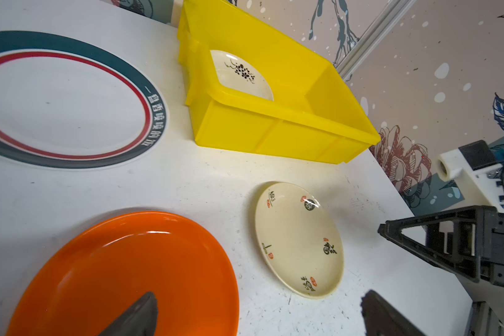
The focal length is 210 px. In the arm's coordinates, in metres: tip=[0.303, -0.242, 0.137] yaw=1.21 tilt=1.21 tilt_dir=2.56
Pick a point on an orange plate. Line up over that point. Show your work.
Orange plate: at (117, 274)
Spot straight below the gripper: (182, 333)
Gap right in the image ≈ -0.062 m
Gap up in the image ≈ 0.036 m
Image right, in the arm's axes = (cos(yaw), sin(yaw)) = (cos(1.21), sin(1.21)) = (0.353, 0.936)
Image up, in the arm's axes = (-sin(yaw), cos(yaw)) = (-0.936, 0.353)
Move = gap right · image right + gap up · image up = -0.062 · (0.353, 0.936) + 0.036 · (-0.936, 0.353) = (-0.056, -0.045) m
New position = tip + move = (0.303, -0.242) + (-0.056, -0.045) = (0.247, -0.287) m
Distance to move = √((-0.056)² + (-0.045)²) = 0.072 m
Lined up before moving (within 0.02 m)? 0.072 ≥ 0.02, so no
